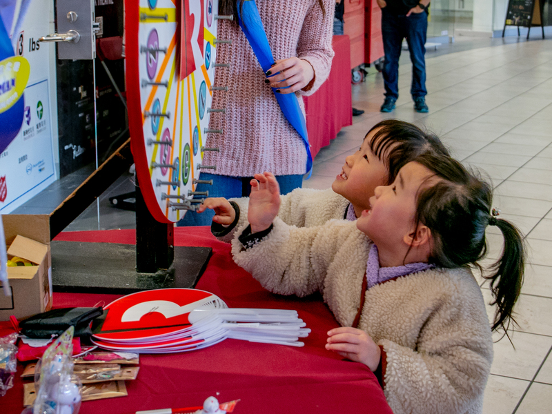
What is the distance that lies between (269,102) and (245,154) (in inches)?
5.5

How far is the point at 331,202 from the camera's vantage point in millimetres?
1335

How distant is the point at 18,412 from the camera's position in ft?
2.39

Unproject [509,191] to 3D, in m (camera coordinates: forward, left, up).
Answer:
(3.78, -1.46, 0.10)

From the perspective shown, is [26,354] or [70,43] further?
[70,43]

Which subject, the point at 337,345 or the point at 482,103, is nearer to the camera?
the point at 337,345

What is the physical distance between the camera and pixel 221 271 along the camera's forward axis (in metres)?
1.18

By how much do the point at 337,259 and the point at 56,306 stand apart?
0.48 m

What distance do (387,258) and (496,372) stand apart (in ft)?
4.02

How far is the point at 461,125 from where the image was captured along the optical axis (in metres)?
5.43

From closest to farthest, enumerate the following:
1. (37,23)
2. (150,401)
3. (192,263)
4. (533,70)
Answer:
(150,401) → (192,263) → (37,23) → (533,70)

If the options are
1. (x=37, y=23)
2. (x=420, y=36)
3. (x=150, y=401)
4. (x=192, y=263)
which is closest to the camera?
(x=150, y=401)

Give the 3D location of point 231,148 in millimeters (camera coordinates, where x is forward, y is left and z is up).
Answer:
(1507, 110, 144)

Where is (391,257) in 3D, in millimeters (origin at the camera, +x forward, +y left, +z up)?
(1041, -198, -87)

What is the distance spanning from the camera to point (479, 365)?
887mm

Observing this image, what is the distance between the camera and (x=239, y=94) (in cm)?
149

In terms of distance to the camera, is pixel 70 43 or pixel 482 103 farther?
pixel 482 103

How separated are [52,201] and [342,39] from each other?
2.67 meters

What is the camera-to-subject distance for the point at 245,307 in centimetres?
103

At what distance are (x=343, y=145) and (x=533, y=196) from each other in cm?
163

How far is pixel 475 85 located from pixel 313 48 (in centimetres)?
619

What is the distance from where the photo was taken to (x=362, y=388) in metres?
0.81

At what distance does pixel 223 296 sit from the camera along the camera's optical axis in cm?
107
